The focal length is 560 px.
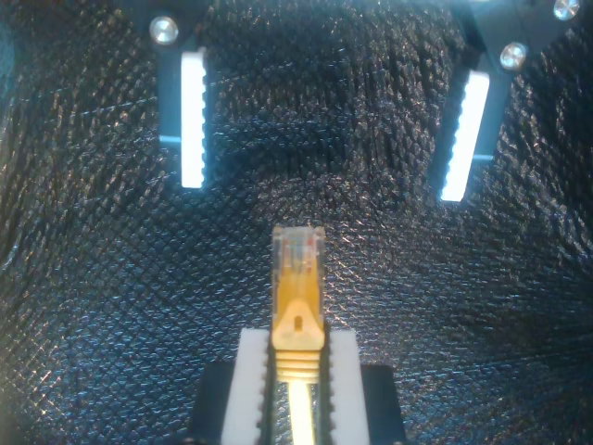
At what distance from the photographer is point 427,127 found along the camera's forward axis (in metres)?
0.462

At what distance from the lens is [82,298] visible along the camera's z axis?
0.445 metres

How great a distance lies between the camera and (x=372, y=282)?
0.454 metres

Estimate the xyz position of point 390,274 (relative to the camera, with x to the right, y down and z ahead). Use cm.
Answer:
(7.0, 4.4, 45.6)

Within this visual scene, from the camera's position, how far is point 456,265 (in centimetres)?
45.9

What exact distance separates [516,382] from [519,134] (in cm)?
19.9

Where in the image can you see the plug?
(297, 249)

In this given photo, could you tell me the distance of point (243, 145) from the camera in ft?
1.483

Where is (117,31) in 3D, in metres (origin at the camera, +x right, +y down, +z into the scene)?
(-0.146, -0.149, 0.447)

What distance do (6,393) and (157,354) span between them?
12.1 cm

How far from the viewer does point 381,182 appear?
45.9 centimetres

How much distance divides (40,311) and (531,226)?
1.304 feet

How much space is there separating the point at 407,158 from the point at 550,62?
143 mm

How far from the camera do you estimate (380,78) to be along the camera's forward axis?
1.508 ft

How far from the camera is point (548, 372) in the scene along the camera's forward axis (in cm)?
45.3
